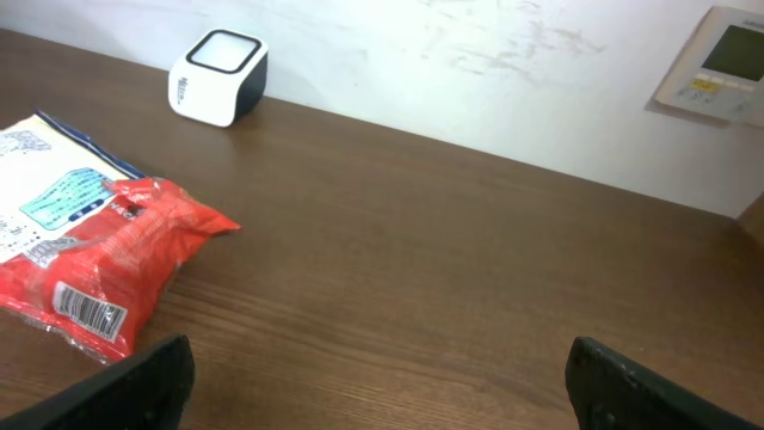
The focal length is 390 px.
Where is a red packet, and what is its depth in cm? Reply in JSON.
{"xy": [108, 269], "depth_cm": 22.9}
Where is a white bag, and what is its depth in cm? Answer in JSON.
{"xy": [49, 190], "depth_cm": 29.2}
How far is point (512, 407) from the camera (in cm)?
27.1
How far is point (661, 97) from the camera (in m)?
0.535
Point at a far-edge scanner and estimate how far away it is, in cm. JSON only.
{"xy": [217, 75], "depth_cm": 47.5}
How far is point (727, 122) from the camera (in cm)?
54.9
